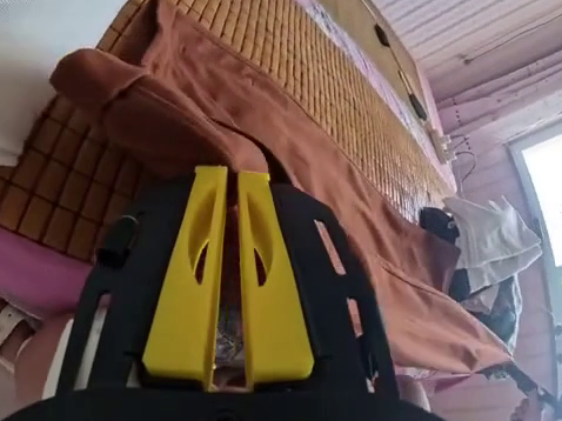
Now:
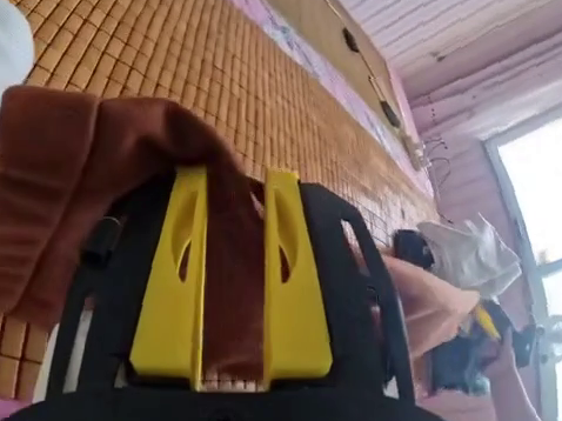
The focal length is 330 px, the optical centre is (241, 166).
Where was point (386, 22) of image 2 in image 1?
[415, 24]
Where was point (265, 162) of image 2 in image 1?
[309, 115]
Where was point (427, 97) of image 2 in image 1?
[453, 99]
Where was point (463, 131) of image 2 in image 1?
[488, 132]
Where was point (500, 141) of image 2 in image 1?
[523, 145]
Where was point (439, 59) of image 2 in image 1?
[465, 62]
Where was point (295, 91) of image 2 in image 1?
[334, 66]
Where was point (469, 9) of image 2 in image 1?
[496, 14]
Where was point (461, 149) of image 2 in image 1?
[485, 151]
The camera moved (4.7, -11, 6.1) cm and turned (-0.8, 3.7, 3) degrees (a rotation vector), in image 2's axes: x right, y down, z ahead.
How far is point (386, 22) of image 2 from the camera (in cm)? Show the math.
Same point in image 1: (415, 24)
Lens distortion: too large to triangulate
Depth by eye ≈ 195.1 cm
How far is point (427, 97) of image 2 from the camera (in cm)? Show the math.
Same point in image 1: (453, 99)
Lens distortion: too large to triangulate
Depth by eye ≈ 238.6 cm
